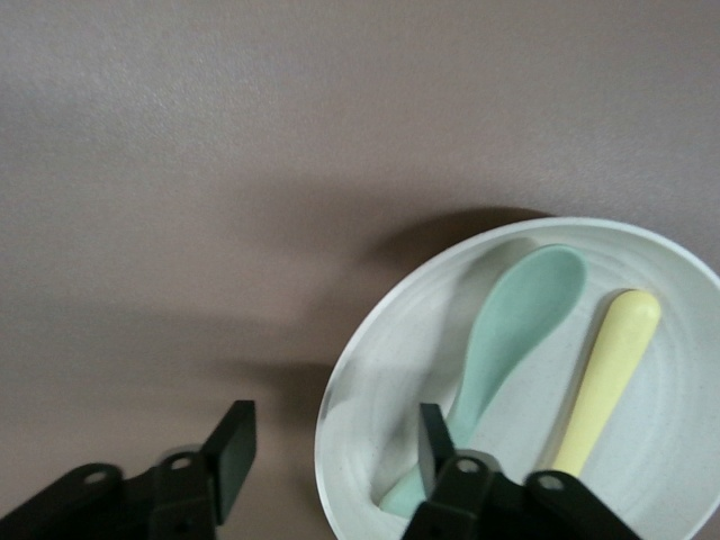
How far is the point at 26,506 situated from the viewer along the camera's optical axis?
0.095 metres

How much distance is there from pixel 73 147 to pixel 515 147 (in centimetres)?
17.5

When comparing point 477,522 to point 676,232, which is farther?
point 676,232

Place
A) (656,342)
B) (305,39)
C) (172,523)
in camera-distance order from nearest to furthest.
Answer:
(172,523)
(305,39)
(656,342)

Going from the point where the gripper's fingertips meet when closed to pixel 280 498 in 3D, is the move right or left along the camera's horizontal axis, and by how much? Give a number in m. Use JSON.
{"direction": "left", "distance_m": 0.030}

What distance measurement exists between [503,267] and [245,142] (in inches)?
4.77

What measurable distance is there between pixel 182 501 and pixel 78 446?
0.461 ft

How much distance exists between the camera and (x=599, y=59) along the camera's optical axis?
175 millimetres

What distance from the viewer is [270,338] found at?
0.628ft

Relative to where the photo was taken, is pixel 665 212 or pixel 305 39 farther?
pixel 665 212

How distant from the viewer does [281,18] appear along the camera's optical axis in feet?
0.526

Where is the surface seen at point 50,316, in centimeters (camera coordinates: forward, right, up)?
(17.9, -13.0, -1.7)

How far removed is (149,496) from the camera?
0.349 feet

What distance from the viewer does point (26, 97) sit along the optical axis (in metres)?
0.158

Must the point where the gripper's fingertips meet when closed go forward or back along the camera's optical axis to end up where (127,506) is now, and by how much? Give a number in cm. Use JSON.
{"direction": "back", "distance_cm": 6.1}

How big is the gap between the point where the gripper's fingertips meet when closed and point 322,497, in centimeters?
3.8

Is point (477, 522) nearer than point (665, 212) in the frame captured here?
Yes

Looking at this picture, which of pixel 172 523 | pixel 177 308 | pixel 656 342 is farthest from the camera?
pixel 656 342

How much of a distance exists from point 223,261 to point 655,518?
0.824 ft

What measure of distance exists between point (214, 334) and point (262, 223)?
53mm

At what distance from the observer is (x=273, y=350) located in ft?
0.633

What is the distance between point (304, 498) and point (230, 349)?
87 millimetres

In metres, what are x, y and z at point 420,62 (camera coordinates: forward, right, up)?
(0.169, 0.022, 0.083)

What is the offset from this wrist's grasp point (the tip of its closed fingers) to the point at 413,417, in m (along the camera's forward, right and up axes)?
(0.045, 0.034, -0.006)

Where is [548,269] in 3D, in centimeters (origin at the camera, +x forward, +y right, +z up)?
(17.9, 7.6, 0.2)

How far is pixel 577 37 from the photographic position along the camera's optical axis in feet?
0.565

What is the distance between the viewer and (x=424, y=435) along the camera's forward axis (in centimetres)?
14.1
